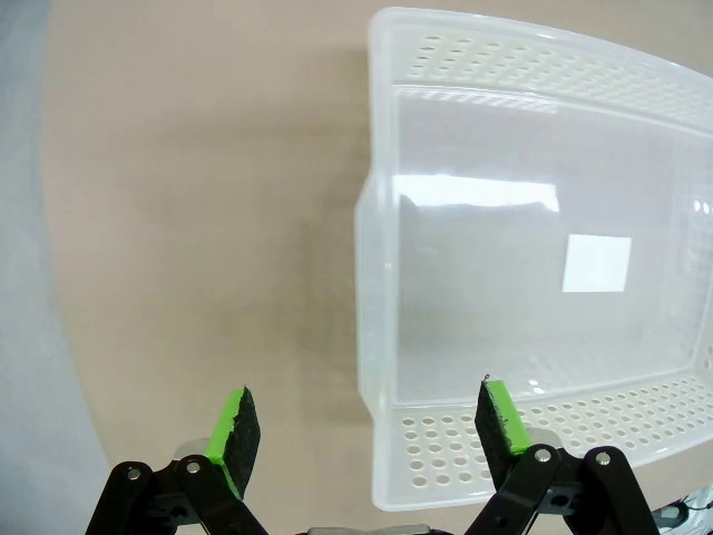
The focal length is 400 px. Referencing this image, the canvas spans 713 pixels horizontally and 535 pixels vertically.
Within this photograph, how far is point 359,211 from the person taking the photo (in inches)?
5.37

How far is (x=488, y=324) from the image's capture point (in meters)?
0.227

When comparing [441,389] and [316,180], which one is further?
[441,389]

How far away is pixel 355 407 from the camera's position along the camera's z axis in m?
0.239

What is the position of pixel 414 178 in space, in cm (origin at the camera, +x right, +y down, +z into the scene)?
(3.1, -4.9, 20.5)

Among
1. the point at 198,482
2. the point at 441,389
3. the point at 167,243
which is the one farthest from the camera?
the point at 441,389

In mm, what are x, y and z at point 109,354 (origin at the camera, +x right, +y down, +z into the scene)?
(-164, 54, 232)

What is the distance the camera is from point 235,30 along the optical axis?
0.599 feet

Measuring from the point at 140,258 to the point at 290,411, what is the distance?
0.131 m

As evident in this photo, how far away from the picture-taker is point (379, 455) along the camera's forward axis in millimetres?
163

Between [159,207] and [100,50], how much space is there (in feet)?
0.356

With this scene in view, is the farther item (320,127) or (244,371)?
(244,371)

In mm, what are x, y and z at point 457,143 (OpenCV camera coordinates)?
(53, -68, 200)

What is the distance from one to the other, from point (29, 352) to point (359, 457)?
26.0 centimetres

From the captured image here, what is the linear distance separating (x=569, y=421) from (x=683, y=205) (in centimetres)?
16.6

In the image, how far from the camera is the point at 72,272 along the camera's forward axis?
0.217 m

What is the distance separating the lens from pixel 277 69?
18.9cm

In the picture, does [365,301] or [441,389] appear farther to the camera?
[441,389]

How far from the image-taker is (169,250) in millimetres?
214

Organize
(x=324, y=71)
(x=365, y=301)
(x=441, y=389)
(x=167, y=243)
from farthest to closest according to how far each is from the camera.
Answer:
(x=441, y=389) → (x=167, y=243) → (x=324, y=71) → (x=365, y=301)

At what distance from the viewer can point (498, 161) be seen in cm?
20.3

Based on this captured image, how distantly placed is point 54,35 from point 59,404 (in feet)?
0.882

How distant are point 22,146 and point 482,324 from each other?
0.320m
